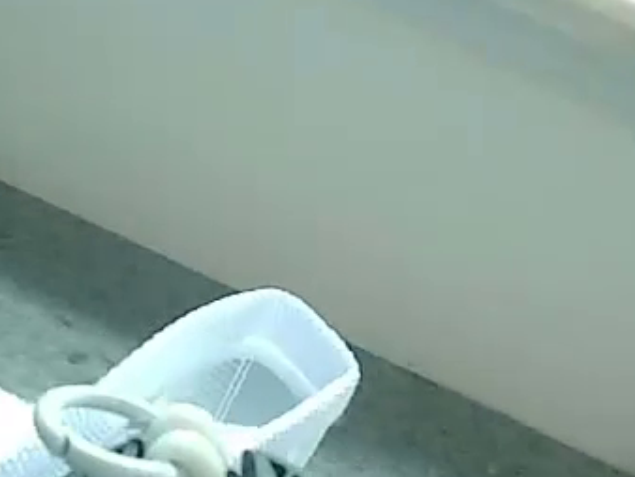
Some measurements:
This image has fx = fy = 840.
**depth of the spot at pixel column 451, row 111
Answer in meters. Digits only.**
0.494

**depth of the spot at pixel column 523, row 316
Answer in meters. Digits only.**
0.537

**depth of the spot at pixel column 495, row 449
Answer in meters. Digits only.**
0.534

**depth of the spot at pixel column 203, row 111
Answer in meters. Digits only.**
0.527

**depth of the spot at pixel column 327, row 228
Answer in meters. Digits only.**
0.542

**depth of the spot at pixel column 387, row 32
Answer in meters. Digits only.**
0.482

